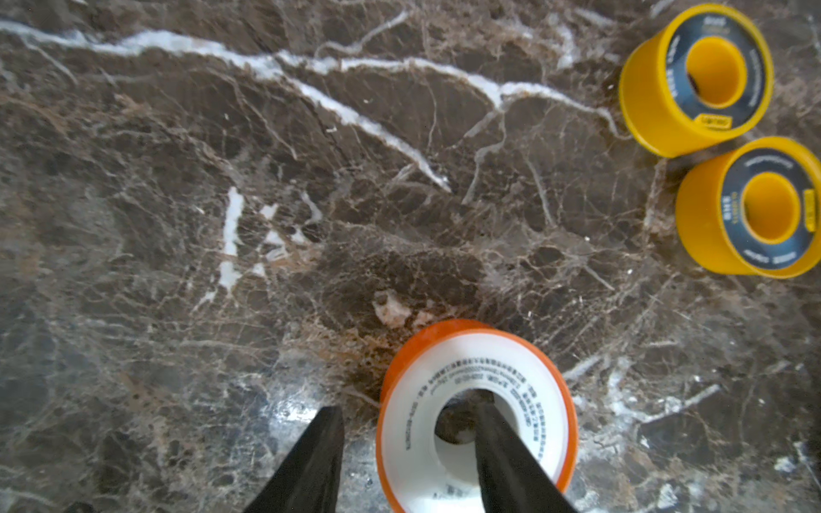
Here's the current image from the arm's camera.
[request] Would packing the plain yellow plastic tape spool near (702, 207) away shrink the tally of items left of the gripper in the camera's view?
[reply] no
[request] If the robot kept only the right half of the image, would the plain yellow plastic tape spool near (702, 207) still be visible?
[reply] yes
[request] If the gripper shifted slightly right, as seen from its camera, would its distance to the orange sealing tape spool near (682, 114) become larger or smaller?
[reply] smaller
